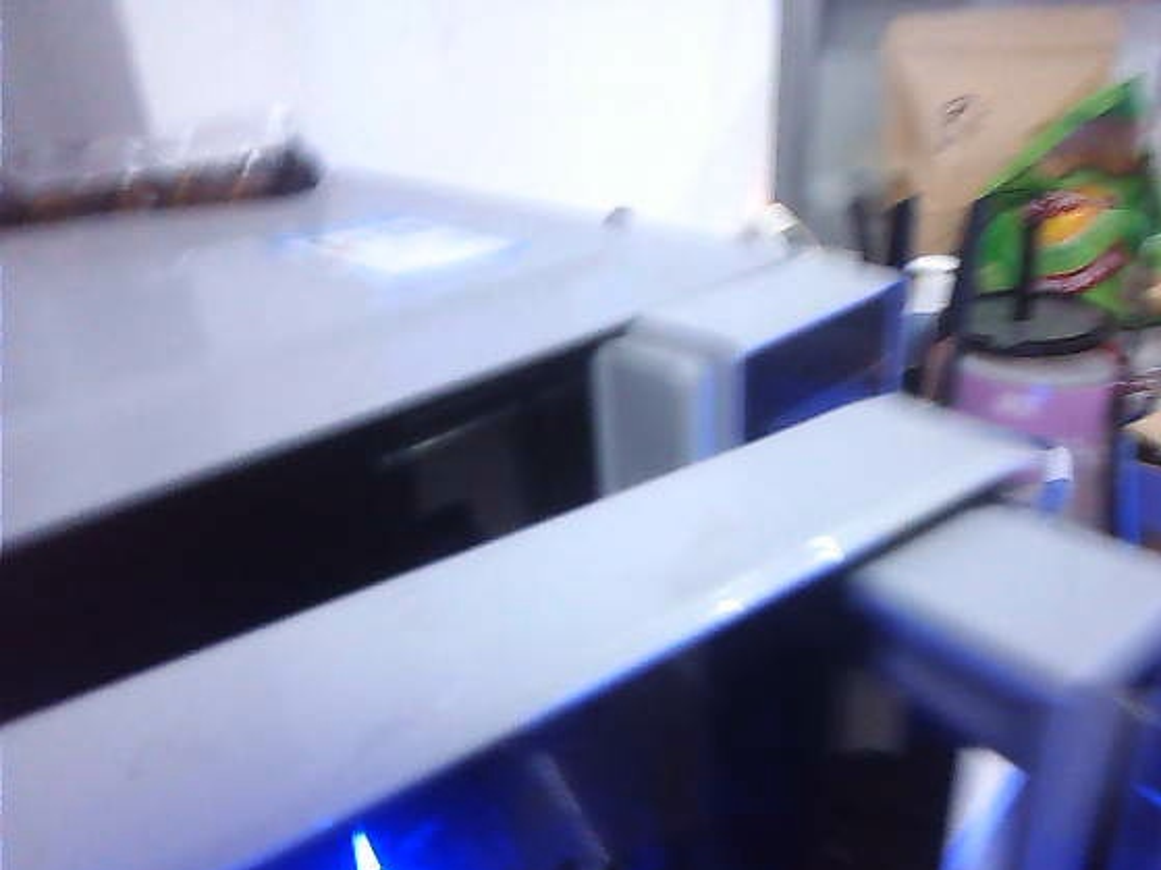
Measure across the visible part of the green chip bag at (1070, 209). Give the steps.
Real size ≈ 18.3 cm
Endpoints: (1036, 139), (1128, 327)
Size in pixels = √((1128 − 1036)² + (327 − 139)²) = 209 px
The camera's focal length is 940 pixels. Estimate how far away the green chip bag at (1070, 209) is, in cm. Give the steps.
Depth = focal length × real size ÷ size in pixels = 940 × 18.3 ÷ 209 = 82.3 cm
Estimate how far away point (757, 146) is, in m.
0.91
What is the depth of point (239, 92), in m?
0.51
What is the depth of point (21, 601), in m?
0.13
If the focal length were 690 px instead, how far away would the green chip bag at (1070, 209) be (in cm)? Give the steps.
Depth = focal length × real size ÷ size in pixels = 690 × 18.3 ÷ 209 = 60.4 cm
